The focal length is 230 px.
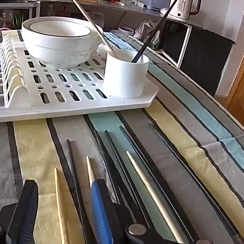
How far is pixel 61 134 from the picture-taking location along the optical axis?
242 mm

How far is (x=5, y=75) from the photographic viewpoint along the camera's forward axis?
292mm

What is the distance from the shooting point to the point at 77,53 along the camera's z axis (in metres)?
0.33

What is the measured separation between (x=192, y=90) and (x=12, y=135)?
1.145 ft

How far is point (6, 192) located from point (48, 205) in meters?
0.04

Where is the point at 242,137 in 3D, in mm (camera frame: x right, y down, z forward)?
(210, 25, 352)

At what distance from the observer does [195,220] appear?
0.649 feet

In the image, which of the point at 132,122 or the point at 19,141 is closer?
the point at 19,141

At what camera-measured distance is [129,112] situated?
31.6cm

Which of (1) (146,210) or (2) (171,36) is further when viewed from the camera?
(2) (171,36)

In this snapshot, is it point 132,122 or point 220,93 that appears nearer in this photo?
point 132,122

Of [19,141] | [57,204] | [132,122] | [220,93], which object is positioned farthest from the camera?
[220,93]

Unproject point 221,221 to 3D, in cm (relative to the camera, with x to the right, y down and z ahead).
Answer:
(10.9, 9.9, 20.5)

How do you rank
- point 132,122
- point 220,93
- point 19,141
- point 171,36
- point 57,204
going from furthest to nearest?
point 220,93, point 171,36, point 132,122, point 19,141, point 57,204

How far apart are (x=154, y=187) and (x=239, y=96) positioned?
1.89m

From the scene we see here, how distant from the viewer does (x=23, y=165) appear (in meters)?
0.19

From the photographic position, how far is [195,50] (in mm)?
1653

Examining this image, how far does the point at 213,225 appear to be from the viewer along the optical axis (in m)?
0.20

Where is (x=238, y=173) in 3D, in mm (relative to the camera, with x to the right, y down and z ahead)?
(163, 66, 275)

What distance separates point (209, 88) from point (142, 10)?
994 mm

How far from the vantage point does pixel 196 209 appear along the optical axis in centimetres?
21.0

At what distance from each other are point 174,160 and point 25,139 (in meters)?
0.17
